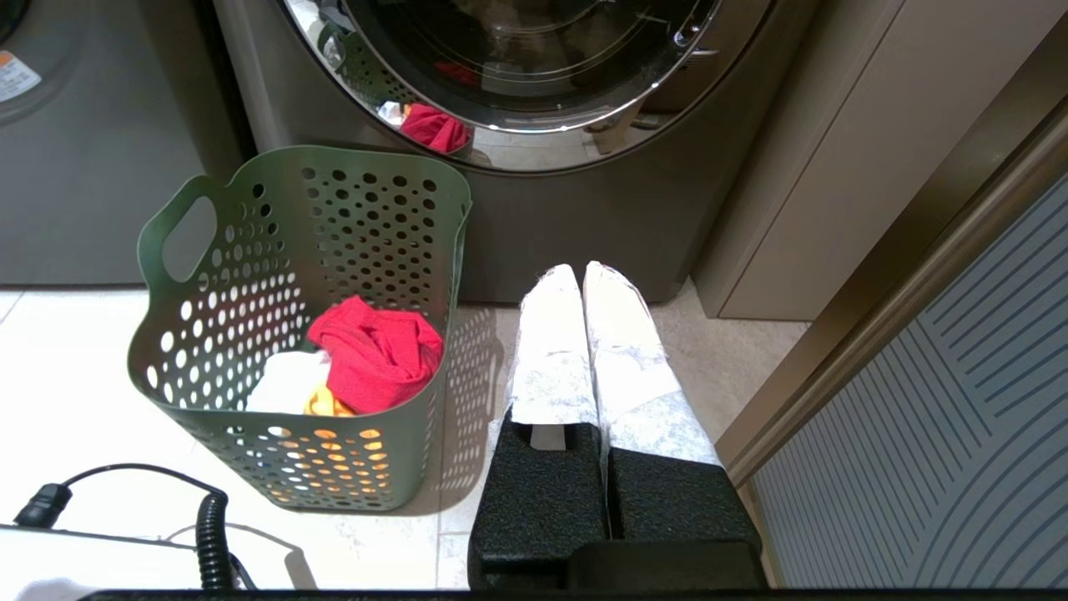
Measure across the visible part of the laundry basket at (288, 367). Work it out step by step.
True size ≈ 43.6 cm
Opposite edges: (273, 502), (313, 146)
Apparent size = √((313 - 273)² + (502 - 146)²) = 358 px
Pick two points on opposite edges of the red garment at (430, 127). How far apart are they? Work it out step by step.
True size ≈ 7.4 cm
Opposite edges: (408, 116), (464, 144)
Apparent size = √((464 - 408)² + (144 - 116)²) = 63 px
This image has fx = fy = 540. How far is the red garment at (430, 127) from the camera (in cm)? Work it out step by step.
Depth = focal length × true size / apparent size = 540 × 7.4 / 63 = 63.4 cm
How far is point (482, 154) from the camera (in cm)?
69.1
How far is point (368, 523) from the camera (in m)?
0.682
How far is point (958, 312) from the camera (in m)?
0.359
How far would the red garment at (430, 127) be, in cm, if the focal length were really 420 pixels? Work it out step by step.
Depth = focal length × true size / apparent size = 420 × 7.4 / 63 = 49.3 cm
